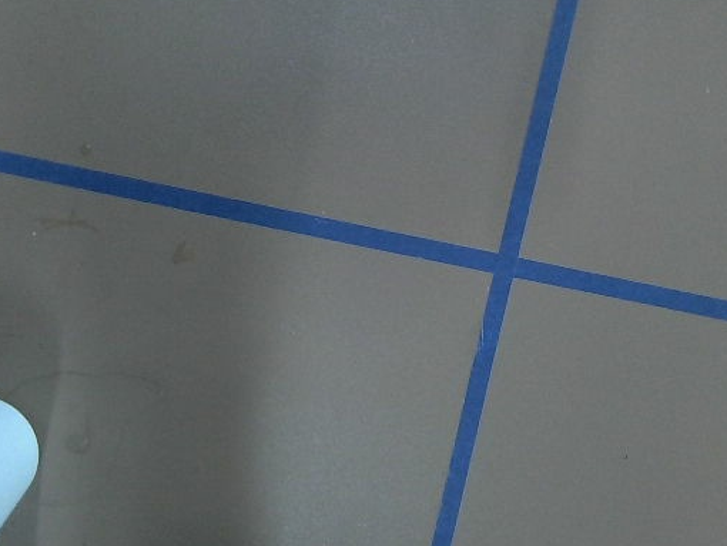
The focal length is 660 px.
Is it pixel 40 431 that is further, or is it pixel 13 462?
pixel 40 431

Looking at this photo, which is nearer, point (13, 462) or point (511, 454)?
point (13, 462)

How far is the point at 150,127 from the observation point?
0.31m

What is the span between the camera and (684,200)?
0.33 metres

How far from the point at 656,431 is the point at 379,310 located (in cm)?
15.6

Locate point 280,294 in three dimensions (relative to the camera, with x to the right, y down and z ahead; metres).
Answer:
(-0.041, 0.010, 0.320)

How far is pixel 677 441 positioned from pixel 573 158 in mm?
155

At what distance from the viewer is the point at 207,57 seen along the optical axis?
0.31 metres

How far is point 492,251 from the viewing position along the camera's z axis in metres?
0.32

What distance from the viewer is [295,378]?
12.74 inches

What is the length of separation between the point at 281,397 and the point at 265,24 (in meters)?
0.18

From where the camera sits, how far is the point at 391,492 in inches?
13.05

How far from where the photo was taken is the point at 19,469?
0.941 feet

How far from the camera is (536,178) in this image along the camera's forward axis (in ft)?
1.06

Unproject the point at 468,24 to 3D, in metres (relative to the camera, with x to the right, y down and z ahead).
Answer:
(0.050, -0.118, 0.314)

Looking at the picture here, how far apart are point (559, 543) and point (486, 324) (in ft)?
0.40

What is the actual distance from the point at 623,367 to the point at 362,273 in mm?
141

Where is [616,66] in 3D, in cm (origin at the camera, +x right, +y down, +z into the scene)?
(12.2, -10.0, 32.0)

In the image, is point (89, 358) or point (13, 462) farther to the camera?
point (89, 358)

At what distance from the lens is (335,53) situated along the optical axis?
12.27 inches

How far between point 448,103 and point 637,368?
0.16 m
